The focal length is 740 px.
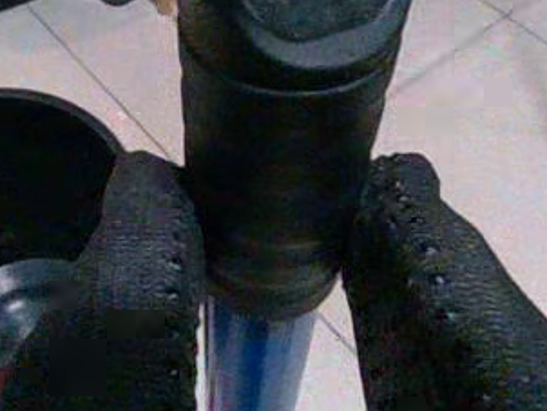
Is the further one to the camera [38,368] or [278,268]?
[278,268]

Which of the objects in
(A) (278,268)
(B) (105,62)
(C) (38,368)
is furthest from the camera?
(B) (105,62)

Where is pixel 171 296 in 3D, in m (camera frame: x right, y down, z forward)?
(-0.010, 0.008, 0.069)

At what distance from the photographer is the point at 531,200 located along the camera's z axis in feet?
2.947

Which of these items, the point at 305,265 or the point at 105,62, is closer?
the point at 305,265

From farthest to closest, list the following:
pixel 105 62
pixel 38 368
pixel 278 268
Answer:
pixel 105 62, pixel 278 268, pixel 38 368

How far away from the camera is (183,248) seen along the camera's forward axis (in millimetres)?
78

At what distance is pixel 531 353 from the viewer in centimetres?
6.5

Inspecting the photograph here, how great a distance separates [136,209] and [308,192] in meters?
0.019

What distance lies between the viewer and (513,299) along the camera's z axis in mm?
71

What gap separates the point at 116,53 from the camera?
3.136ft

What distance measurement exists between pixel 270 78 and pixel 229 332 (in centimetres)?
4.9

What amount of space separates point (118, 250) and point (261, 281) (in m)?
0.027

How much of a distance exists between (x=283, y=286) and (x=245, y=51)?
0.039 m

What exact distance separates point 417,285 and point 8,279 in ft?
2.438

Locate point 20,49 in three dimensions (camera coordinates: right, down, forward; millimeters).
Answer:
(-342, -209, 946)

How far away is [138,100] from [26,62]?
0.166 meters

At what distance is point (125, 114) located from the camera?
2.965 feet

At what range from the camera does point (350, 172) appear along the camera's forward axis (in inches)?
3.31

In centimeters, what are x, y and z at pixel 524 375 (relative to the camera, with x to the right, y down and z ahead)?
(2.1, 1.4, 6.3)

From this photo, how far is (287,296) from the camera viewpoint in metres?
0.099

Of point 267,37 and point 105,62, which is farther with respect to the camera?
point 105,62

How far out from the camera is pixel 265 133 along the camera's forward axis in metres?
0.074
